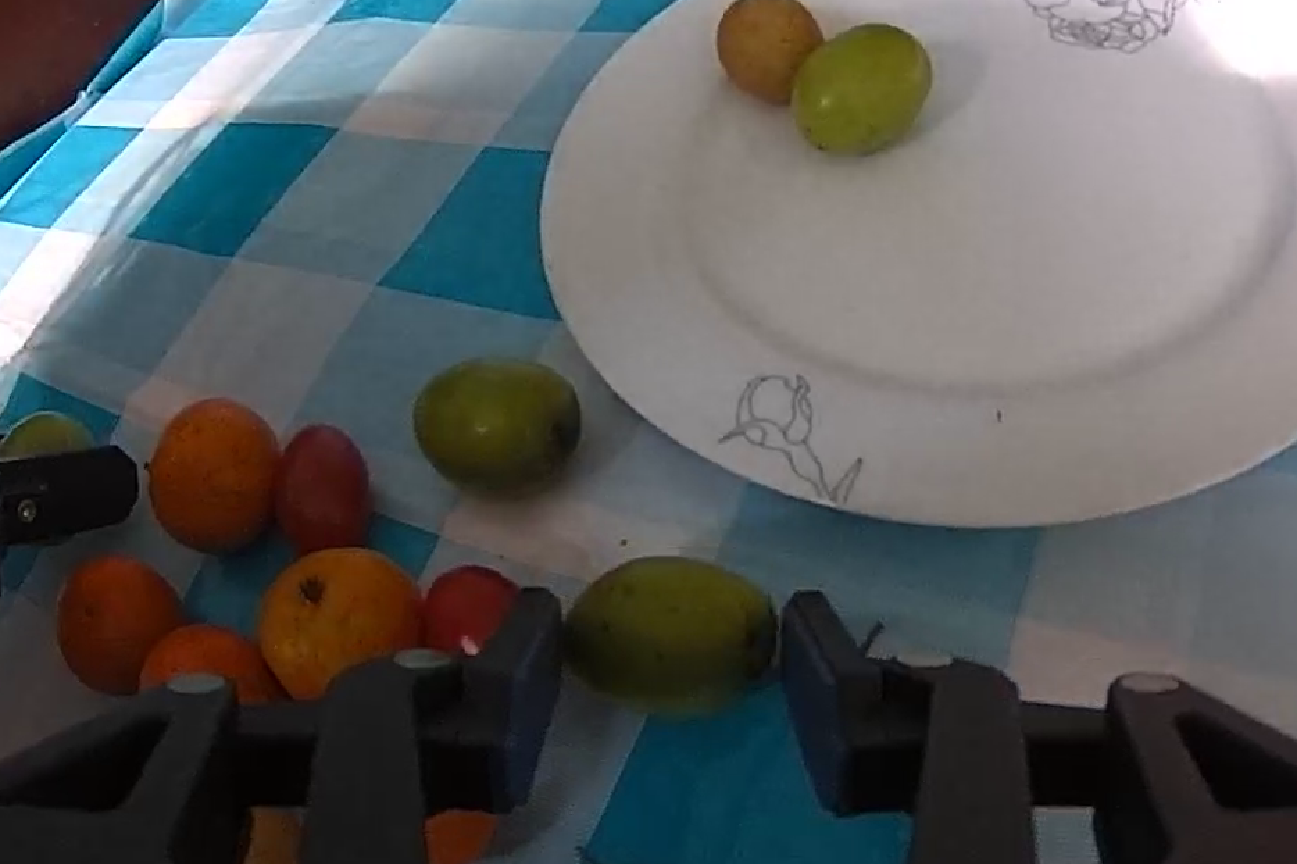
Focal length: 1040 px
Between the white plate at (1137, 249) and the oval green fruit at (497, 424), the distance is five inches.
